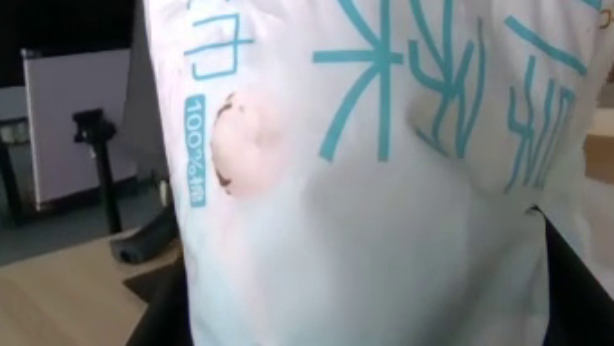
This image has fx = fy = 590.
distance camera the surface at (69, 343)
Roughly 0.480 m from the viewpoint.
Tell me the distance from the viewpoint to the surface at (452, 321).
Roughly 0.071 m.
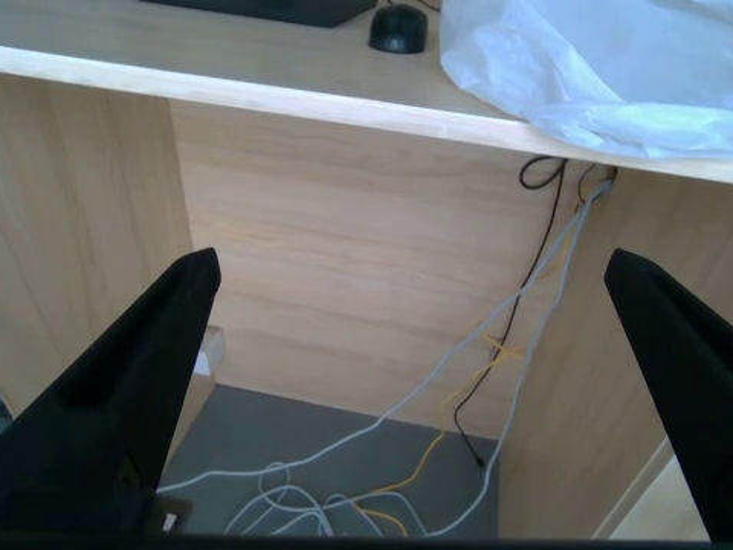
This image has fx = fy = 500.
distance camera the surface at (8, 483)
Roughly 0.063 m from the viewpoint.
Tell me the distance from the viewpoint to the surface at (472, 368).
Roughly 0.981 m.
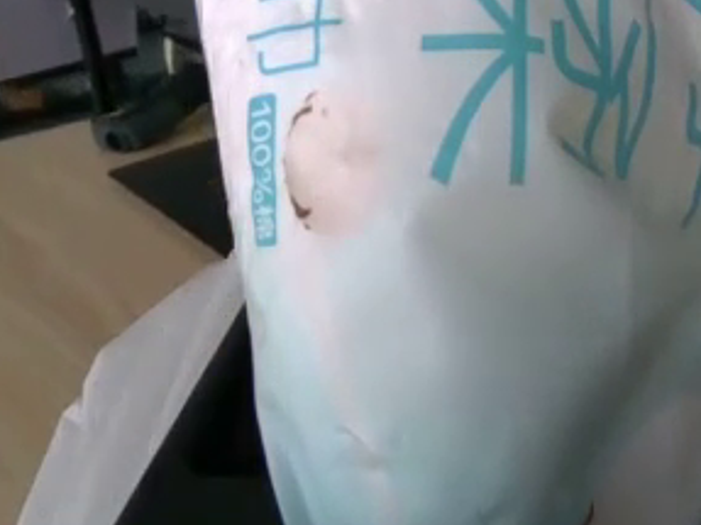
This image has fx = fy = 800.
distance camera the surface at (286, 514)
Roughly 0.076 m from the viewpoint.
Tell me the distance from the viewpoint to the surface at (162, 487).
Roughly 0.082 m.
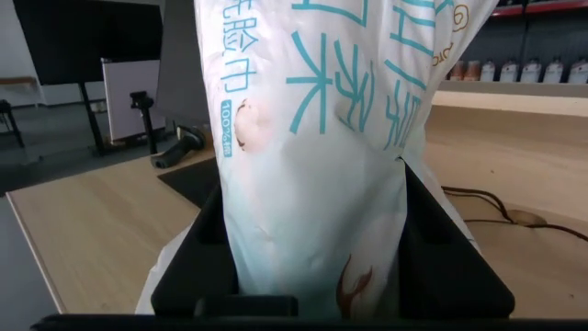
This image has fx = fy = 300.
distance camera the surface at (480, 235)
Roughly 0.363 m from the viewpoint.
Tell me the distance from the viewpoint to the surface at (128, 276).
Roughly 0.329 m.
